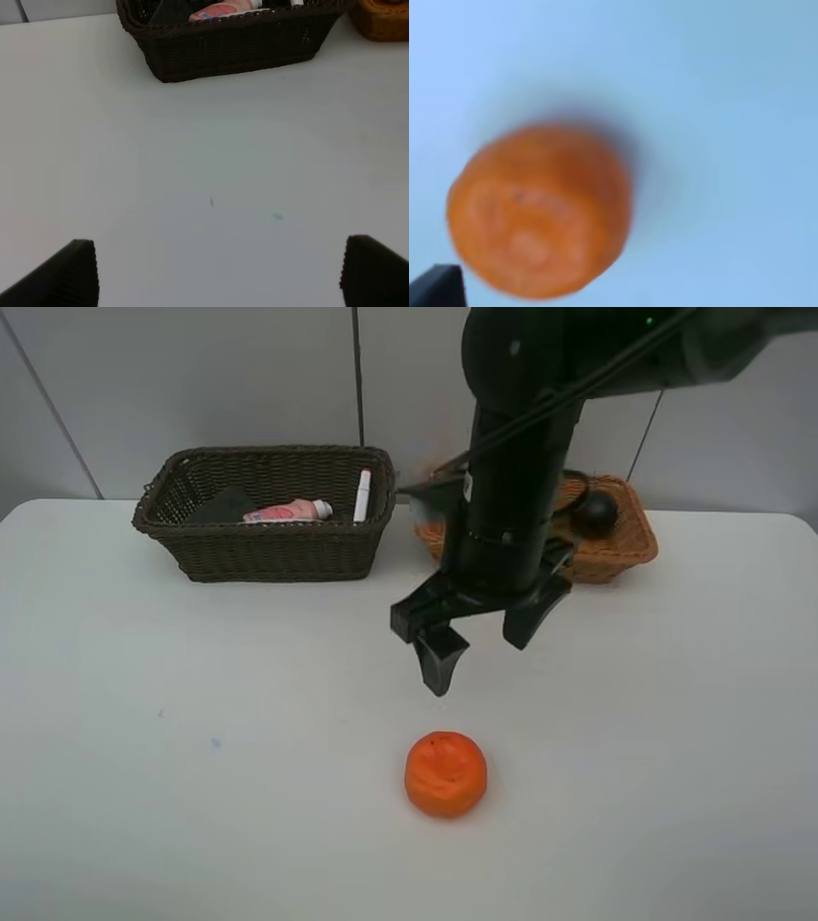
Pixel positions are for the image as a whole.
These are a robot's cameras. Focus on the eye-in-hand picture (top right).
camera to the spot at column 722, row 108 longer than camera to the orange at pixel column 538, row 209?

Yep.

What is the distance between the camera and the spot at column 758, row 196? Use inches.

The spot at column 758, row 196 sits about 9.5 in away.

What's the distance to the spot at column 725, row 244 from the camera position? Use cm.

That's 25.2 cm.

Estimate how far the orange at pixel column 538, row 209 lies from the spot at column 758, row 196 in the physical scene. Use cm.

My estimate is 11.0 cm.

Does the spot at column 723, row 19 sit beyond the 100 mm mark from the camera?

Yep.

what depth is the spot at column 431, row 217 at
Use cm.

The camera is 25.6 cm from the spot at column 431, row 217.

